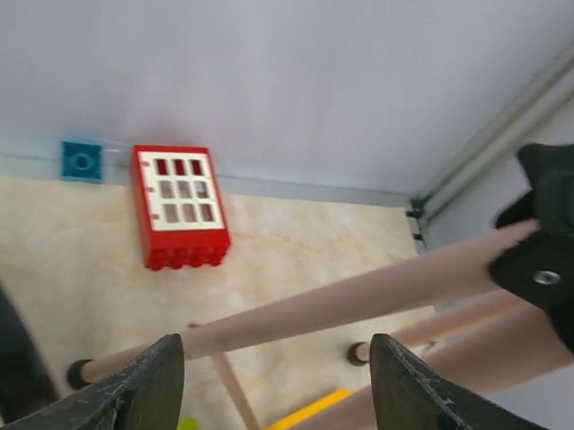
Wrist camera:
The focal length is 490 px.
The width of the small blue block is 3.0 cm.
The distance separating the small blue block @ (81, 153) and the red toy @ (185, 235) is roughly 11.4 cm.
